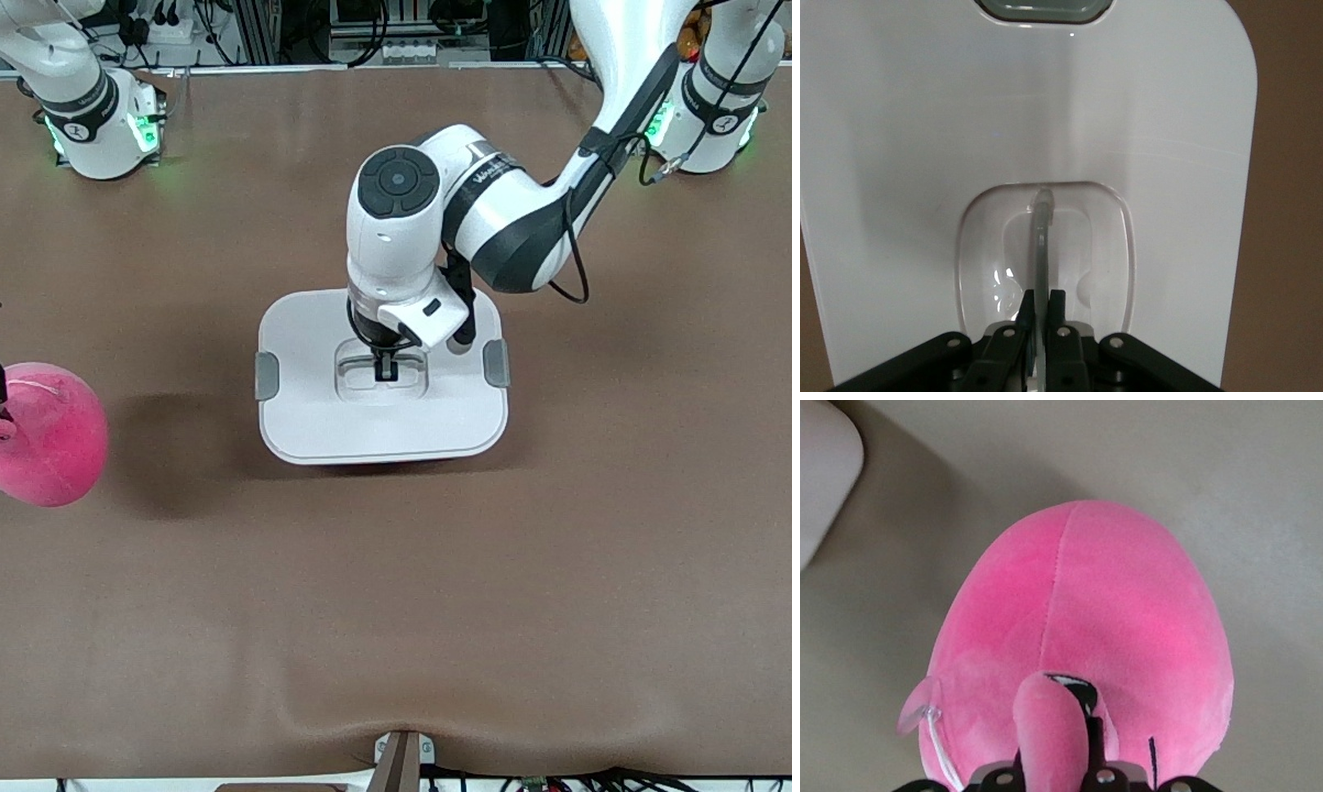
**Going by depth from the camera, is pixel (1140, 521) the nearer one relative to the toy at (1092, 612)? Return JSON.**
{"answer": false}

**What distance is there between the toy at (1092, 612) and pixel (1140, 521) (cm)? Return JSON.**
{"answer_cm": 5.9}

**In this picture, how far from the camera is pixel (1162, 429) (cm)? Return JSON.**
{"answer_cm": 40.8}

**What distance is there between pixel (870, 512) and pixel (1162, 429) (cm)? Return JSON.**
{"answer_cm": 31.0}

